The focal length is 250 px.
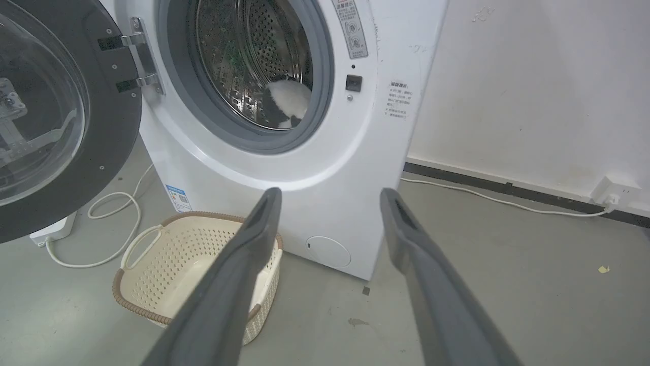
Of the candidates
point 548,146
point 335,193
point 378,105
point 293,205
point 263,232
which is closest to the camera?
point 263,232

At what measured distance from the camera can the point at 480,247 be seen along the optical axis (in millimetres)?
718

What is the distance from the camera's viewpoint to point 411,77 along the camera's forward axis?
309mm

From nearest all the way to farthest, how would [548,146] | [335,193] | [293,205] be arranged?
[335,193] → [293,205] → [548,146]

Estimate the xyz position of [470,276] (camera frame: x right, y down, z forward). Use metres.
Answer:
(0.387, 0.251, 0.643)

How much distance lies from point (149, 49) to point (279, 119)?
0.307 m

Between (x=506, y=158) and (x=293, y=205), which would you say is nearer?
(x=293, y=205)

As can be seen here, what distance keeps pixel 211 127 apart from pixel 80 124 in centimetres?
20.8

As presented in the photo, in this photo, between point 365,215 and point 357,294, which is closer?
point 365,215

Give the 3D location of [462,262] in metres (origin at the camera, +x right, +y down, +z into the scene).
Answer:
(0.386, 0.224, 0.680)

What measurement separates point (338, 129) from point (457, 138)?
611 mm

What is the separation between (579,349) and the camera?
50.1 centimetres

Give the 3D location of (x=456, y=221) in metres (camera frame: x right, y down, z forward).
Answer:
(0.429, 0.131, 0.796)

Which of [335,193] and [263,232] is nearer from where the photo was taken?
[263,232]

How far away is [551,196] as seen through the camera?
82.4 cm

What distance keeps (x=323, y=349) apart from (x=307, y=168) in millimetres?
379

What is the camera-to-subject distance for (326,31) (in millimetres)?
334

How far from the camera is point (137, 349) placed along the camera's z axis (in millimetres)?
496

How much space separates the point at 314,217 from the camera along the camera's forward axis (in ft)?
1.748

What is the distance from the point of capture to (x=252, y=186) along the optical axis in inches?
21.63

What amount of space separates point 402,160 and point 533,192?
767 millimetres

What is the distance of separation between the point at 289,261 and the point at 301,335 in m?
0.188

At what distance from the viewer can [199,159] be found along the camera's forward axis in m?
0.564
